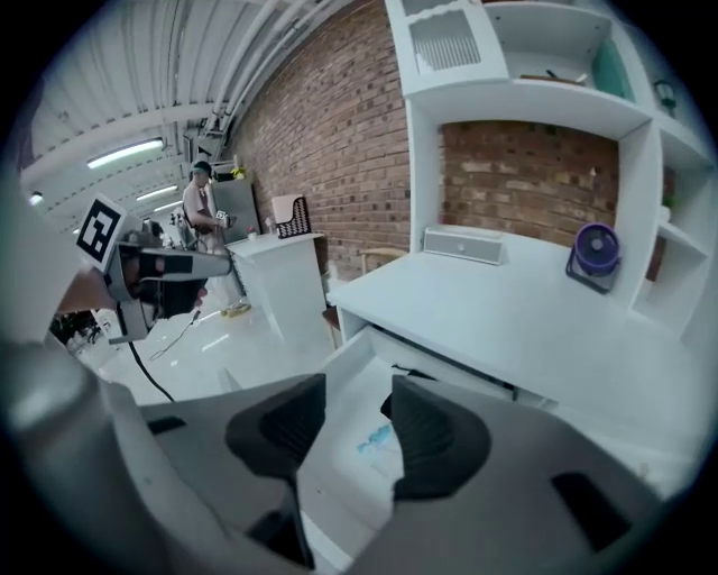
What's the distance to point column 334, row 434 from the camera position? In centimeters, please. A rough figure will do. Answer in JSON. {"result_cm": 26}
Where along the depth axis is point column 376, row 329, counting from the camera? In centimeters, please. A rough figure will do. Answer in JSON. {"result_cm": 41}
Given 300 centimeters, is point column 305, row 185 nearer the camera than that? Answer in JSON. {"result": true}
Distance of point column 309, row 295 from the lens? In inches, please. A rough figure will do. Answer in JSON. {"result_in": 52}
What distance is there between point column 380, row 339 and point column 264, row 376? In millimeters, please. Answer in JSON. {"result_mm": 1020}
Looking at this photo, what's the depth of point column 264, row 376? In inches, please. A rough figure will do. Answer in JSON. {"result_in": 38}
